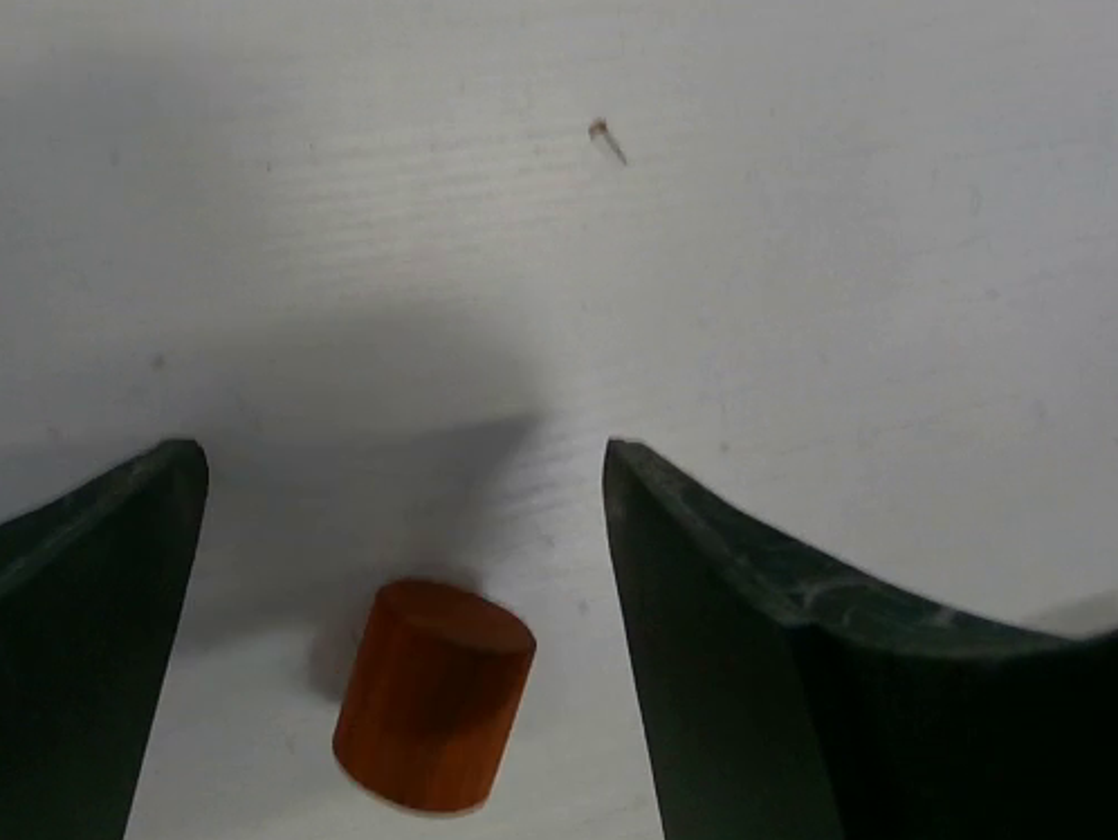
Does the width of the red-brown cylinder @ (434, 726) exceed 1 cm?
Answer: Yes.
